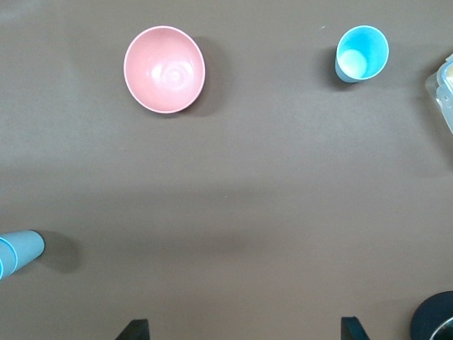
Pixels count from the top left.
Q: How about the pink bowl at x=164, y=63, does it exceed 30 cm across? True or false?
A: False.
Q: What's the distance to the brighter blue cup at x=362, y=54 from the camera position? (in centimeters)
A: 54.3 cm.
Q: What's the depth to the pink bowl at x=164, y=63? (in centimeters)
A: 55.8 cm.
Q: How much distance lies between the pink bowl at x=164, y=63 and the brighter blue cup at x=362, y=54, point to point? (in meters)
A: 0.338 m.
